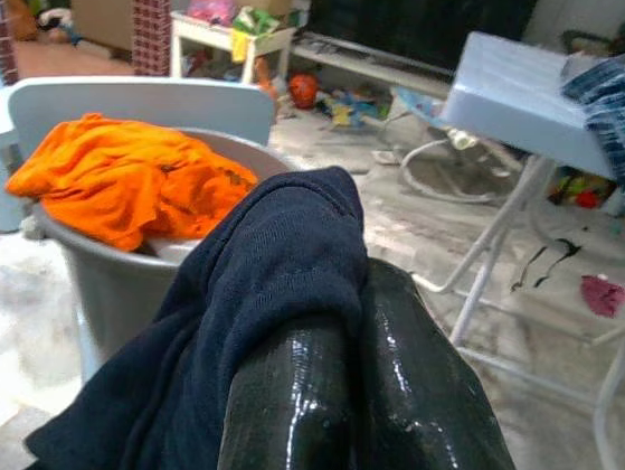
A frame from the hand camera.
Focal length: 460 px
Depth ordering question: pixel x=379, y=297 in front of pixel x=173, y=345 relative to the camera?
Yes
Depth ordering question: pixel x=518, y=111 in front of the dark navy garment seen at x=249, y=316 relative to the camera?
No
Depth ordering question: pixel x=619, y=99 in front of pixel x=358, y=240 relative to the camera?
No
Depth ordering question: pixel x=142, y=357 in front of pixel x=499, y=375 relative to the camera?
Yes
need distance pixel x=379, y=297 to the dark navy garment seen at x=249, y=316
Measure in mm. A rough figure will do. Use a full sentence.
The direct distance between pixel x=379, y=297 and the dark navy garment seen at x=249, y=316 works out to 21 mm.
